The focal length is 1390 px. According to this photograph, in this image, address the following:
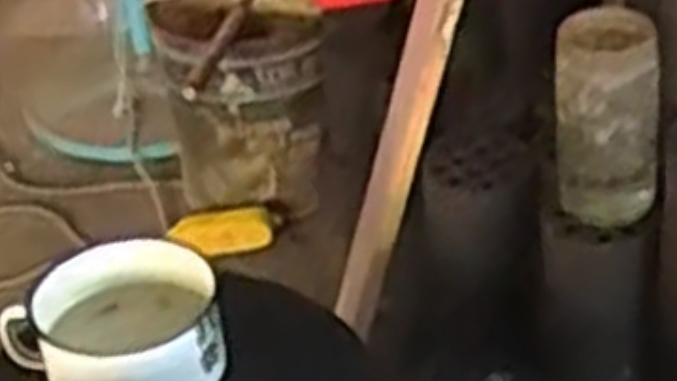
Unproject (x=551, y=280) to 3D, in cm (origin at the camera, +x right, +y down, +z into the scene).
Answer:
(18.6, 7.8, 120.8)

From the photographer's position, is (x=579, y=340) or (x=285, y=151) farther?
(x=285, y=151)

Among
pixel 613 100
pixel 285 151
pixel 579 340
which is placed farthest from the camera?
pixel 285 151

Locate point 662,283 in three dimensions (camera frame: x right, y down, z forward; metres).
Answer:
(0.271, 0.078, 1.148)

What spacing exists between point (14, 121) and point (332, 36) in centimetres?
62.3

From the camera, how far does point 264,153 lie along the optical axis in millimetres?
2143

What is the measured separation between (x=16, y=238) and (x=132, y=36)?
411 millimetres

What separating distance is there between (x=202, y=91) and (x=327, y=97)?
0.622ft

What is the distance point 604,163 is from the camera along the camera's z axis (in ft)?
3.656

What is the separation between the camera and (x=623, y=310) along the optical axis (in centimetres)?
118.4

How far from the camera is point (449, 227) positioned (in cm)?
127.6

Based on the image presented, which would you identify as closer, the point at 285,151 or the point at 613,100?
the point at 613,100

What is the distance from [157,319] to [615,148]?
0.400 meters

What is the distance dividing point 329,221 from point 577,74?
3.716 ft

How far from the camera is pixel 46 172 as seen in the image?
235.3 centimetres

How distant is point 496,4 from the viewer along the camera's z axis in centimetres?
174.2

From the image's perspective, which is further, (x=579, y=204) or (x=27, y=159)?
(x=27, y=159)

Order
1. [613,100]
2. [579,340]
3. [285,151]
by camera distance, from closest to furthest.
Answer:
1. [613,100]
2. [579,340]
3. [285,151]

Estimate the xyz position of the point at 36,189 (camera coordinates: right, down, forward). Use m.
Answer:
(-0.494, -0.001, 2.320)

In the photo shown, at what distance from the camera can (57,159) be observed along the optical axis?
2376 millimetres

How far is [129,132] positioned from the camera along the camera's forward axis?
2398 millimetres

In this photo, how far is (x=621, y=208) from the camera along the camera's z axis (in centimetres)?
114.1

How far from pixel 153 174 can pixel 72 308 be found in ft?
4.071
